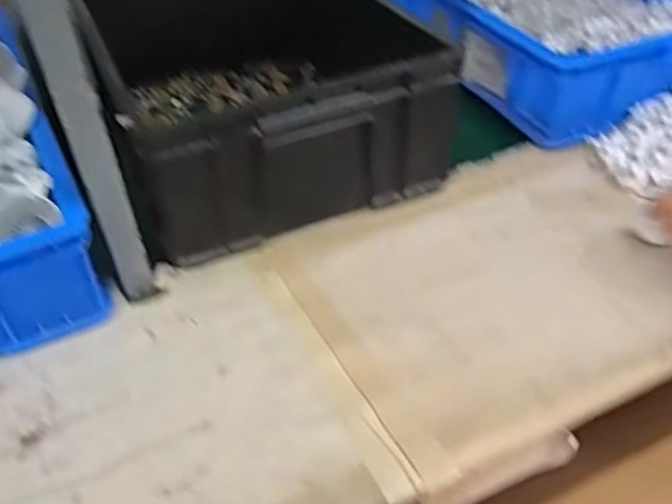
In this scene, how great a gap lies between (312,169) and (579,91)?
0.36m

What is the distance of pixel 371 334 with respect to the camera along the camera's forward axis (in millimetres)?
606

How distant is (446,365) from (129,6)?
681mm

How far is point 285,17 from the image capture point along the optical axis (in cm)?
102.3

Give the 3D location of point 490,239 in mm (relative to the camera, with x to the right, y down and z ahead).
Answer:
(164, -13, 714)

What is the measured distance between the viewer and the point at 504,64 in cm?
89.6

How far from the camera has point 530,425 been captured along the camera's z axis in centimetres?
53.3

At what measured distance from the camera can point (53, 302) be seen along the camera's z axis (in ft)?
1.97

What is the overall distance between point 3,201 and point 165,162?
145 millimetres

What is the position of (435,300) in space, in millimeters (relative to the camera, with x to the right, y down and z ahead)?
(95, 47, 636)

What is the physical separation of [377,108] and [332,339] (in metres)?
0.24

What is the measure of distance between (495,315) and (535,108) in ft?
1.13

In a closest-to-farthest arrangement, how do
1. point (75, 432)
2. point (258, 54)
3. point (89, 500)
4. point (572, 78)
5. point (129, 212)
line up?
point (89, 500)
point (75, 432)
point (129, 212)
point (572, 78)
point (258, 54)

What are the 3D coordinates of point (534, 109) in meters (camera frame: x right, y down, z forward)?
(0.249, -0.178, 0.848)

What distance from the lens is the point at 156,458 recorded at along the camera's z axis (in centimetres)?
51.3

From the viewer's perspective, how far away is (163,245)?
68.6 cm

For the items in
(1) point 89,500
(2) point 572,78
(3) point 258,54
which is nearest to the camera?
(1) point 89,500

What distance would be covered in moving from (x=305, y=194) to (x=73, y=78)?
0.26m

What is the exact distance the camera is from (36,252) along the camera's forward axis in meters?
0.55

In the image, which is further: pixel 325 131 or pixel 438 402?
pixel 325 131

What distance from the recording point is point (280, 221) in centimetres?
70.6

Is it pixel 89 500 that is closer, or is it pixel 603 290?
pixel 89 500

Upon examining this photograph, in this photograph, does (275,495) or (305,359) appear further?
(305,359)
